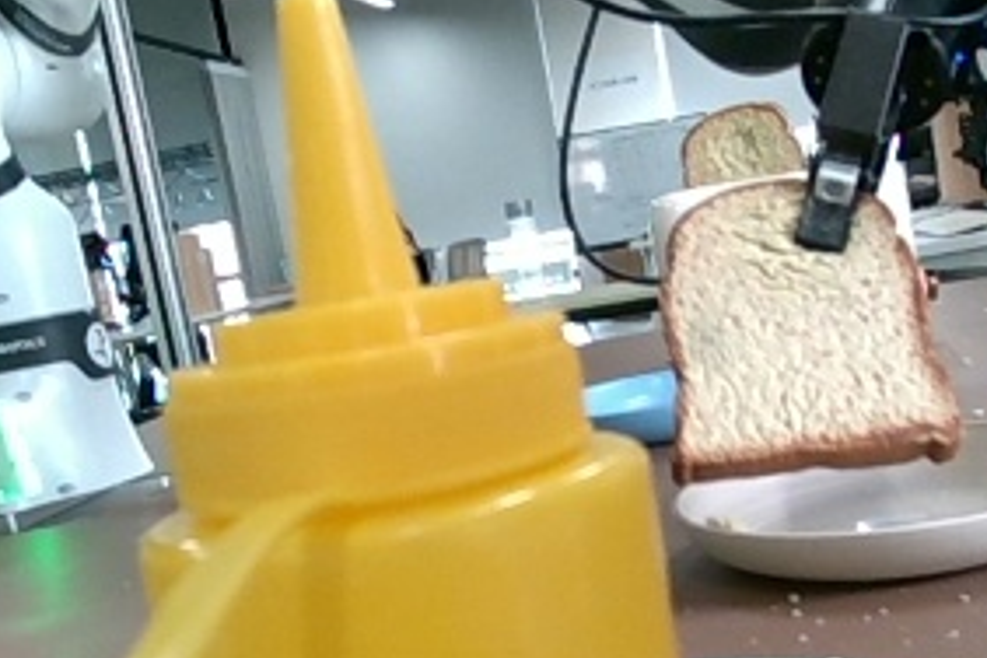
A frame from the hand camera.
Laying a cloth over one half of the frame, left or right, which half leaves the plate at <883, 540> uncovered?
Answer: Left.
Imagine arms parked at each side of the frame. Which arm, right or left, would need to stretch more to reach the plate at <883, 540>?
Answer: Left.
